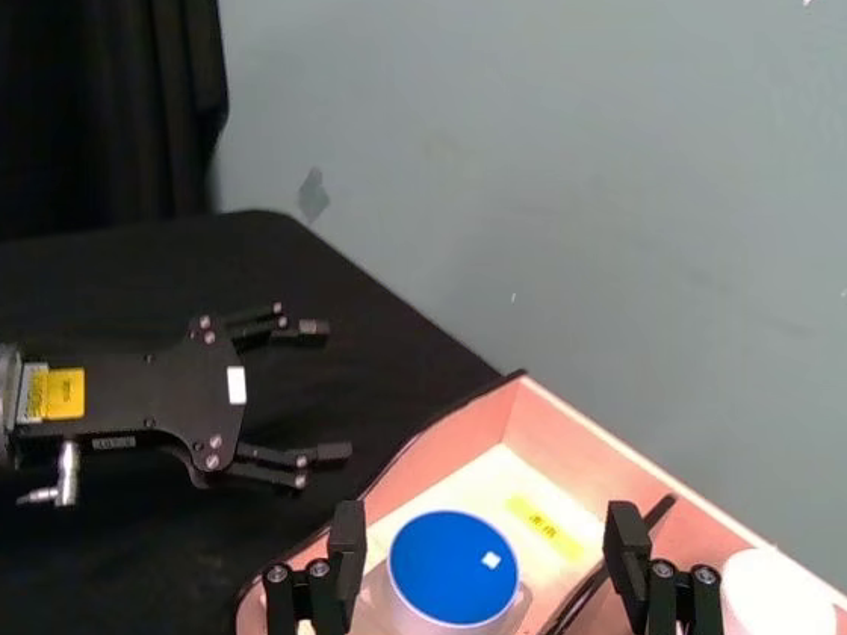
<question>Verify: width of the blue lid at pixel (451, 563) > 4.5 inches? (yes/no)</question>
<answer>no</answer>
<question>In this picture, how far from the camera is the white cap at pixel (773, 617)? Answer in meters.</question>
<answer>0.184 meters</answer>
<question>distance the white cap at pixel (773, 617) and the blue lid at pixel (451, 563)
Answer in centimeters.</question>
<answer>11.4 centimeters</answer>
